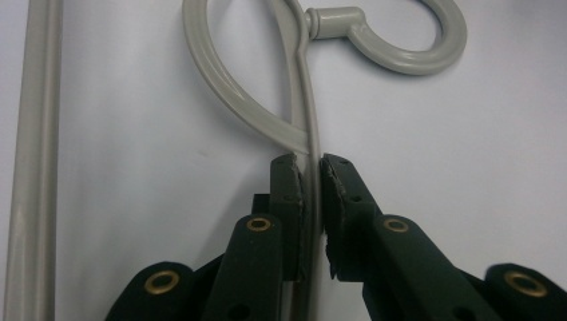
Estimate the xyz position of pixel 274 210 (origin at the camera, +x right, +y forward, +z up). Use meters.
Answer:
(-0.002, 0.075, -0.013)

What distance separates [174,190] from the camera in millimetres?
115

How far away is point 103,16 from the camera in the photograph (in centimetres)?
14.4

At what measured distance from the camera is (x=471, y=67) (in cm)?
14.5

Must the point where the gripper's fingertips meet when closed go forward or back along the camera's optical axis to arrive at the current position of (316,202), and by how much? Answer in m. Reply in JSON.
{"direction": "back", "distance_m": 0.019}

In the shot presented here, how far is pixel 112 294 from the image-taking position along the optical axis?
0.101 metres

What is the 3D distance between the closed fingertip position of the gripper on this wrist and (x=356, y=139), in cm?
3.1

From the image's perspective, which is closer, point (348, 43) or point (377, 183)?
point (377, 183)

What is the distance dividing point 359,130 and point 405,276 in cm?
8.4

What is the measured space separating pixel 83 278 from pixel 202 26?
103mm

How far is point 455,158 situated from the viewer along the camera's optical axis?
0.127m

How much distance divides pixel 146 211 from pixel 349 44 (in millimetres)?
118

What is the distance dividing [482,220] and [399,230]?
2.95 inches

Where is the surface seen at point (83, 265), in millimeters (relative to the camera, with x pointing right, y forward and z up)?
(-72, 104, -38)

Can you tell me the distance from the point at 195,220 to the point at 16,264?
52 millimetres

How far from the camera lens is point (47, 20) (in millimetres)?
91

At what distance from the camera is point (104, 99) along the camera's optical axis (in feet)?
0.419

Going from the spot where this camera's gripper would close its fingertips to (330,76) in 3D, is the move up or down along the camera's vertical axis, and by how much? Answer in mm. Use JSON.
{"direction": "up", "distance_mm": 47}

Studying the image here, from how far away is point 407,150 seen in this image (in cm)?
12.7

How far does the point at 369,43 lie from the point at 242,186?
0.269 ft

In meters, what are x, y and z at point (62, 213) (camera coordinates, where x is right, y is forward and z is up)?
(-0.085, 0.110, -0.020)

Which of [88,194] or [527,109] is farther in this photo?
[527,109]

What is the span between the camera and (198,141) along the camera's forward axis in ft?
0.404

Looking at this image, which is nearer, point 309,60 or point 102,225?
point 102,225

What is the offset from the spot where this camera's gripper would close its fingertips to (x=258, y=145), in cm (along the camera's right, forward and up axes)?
(-2.0, 0.7, 1.4)
